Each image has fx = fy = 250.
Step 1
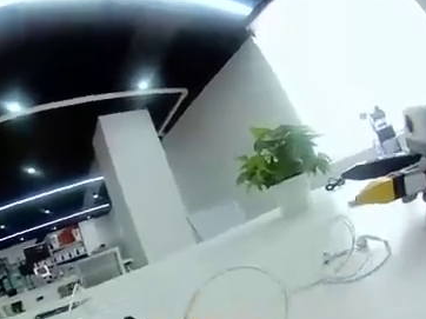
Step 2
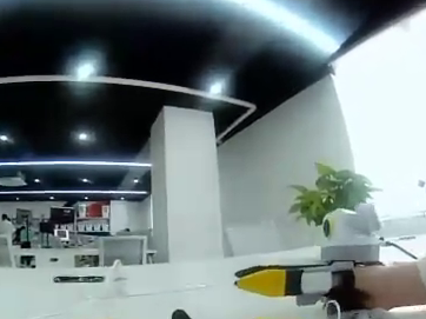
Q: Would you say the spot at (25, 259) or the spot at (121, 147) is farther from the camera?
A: the spot at (121, 147)
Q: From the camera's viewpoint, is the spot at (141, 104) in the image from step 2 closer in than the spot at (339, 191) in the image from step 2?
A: no
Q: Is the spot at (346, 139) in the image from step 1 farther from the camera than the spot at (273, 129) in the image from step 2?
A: no
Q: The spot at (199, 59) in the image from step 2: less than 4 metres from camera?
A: yes
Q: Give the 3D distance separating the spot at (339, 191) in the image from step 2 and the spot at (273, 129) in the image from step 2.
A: around 2.45 metres
